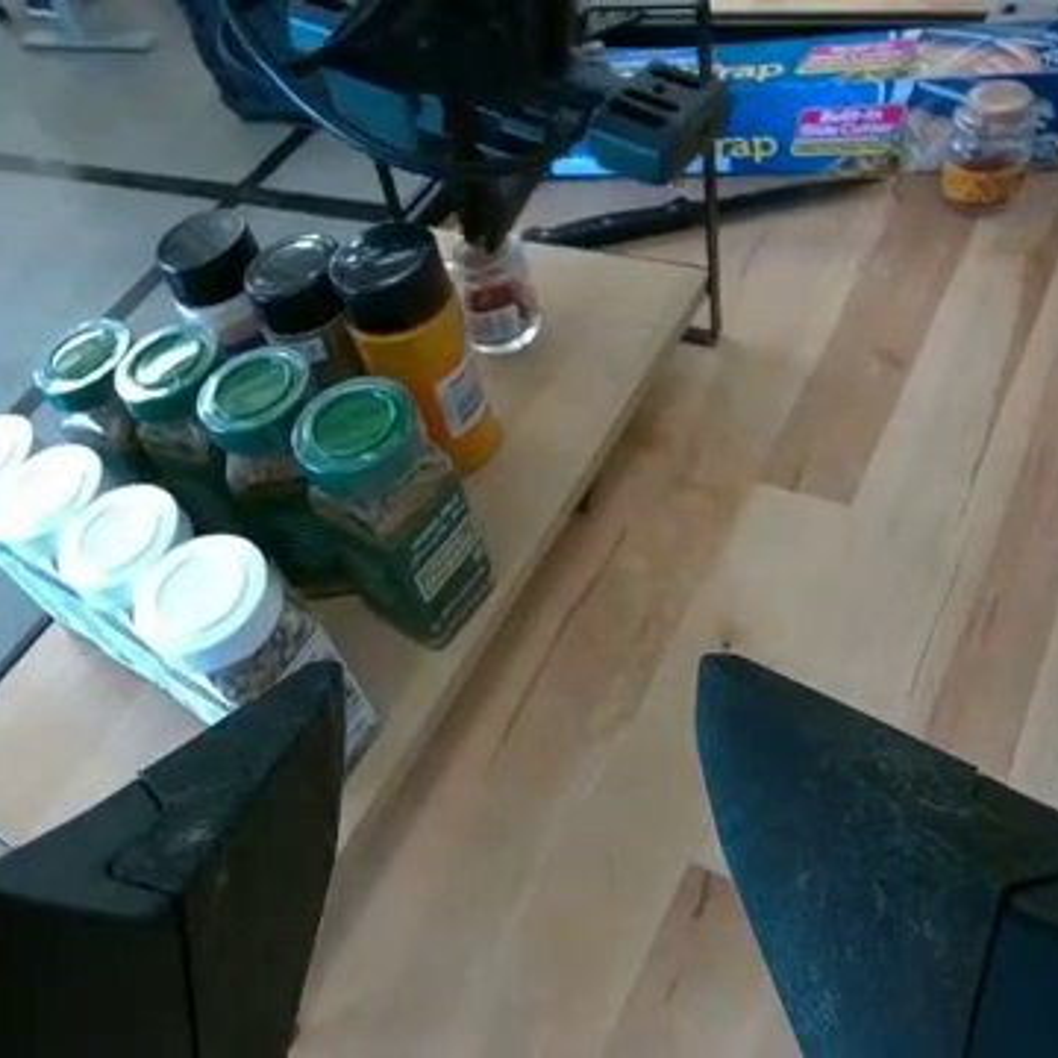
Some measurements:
The real width of the black lid at <389, 268> is roughly 4.1 centimeters.
For the jar at <389, 489>, the width is 4.8 centimeters.
From where the picture was taken, the jar at <389, 489> is about 32.2 centimeters away.
The depth at the black lid at <389, 268> is 36.7 centimeters.
Straight-line distance, the jar at <389, 489> to the black lid at <389, 268>: 9.9 centimeters.
